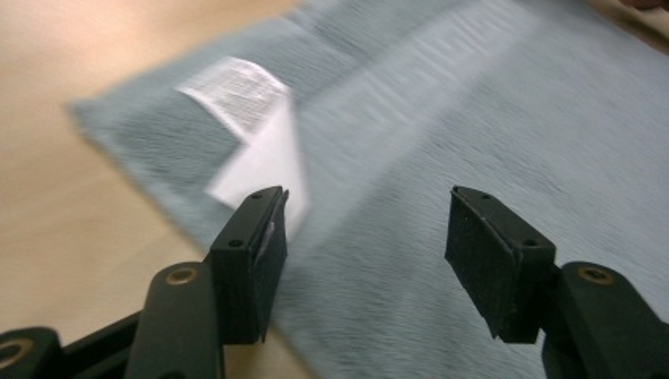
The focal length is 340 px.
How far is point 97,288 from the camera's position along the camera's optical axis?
0.319 ft

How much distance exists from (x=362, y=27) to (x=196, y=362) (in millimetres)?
189

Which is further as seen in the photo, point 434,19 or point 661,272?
point 434,19

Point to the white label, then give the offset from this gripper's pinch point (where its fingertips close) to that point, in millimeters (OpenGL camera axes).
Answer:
(251, 135), offset (-40, 26, -12)

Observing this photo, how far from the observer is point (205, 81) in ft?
0.461

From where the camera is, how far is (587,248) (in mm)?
146

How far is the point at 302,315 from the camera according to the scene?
9.1 cm

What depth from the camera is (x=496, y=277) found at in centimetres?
7.2

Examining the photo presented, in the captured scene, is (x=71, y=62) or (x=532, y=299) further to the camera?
(x=71, y=62)

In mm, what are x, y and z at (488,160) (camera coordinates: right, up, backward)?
(74, 14, -162)

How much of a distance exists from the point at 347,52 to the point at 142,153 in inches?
4.34

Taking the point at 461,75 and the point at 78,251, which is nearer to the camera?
the point at 78,251

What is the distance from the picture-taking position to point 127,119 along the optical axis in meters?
0.128

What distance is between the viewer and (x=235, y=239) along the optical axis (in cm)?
7.0

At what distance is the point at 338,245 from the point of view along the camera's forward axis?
0.104 metres

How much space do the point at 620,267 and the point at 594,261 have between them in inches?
0.56

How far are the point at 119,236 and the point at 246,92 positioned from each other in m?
0.072

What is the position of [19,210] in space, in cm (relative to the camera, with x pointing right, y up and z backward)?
(-9.4, -0.7, -10.2)
